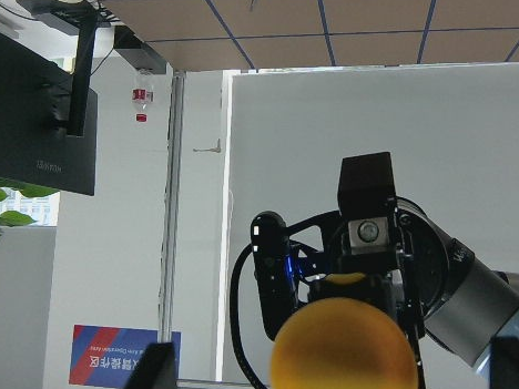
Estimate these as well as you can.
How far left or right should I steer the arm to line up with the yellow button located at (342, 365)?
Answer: 9 mm to the right
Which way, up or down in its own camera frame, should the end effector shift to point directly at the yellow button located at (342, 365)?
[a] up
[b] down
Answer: b
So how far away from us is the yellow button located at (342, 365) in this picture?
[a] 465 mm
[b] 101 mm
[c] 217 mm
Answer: c
